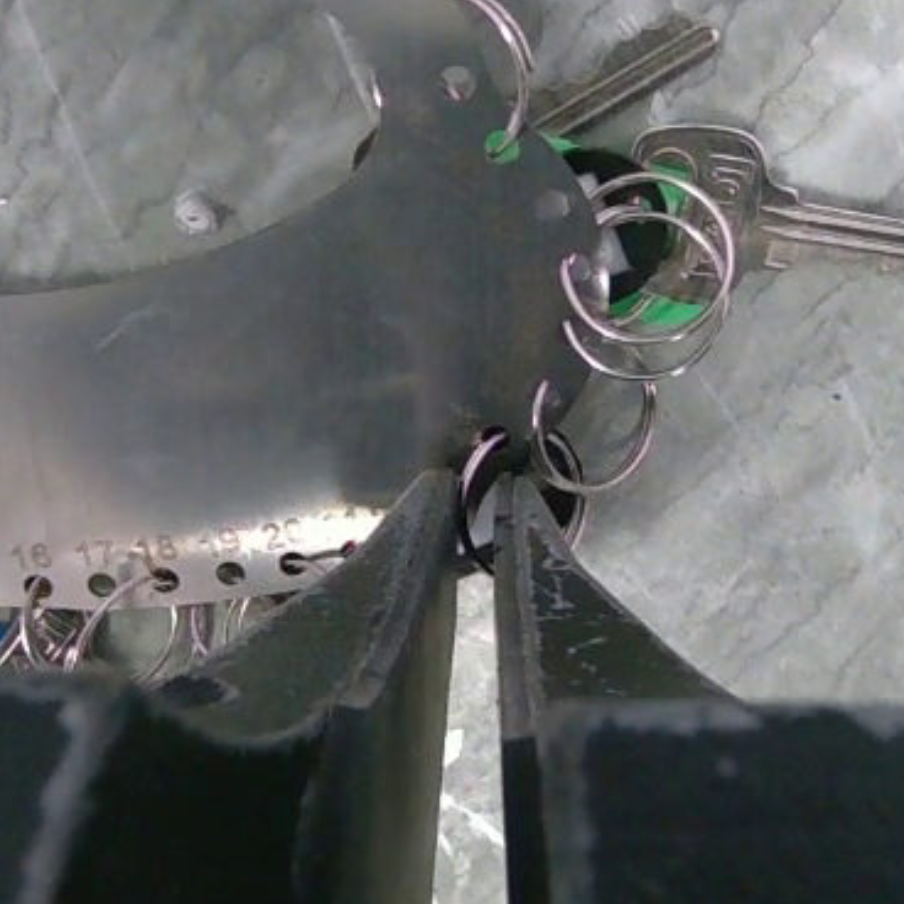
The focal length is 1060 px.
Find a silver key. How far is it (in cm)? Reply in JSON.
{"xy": [679, 42], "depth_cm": 14.7}
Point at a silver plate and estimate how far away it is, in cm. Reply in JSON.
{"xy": [180, 418], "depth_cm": 15.5}
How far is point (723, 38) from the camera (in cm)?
14.7
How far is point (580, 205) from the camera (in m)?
0.149
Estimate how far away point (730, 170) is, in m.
0.151
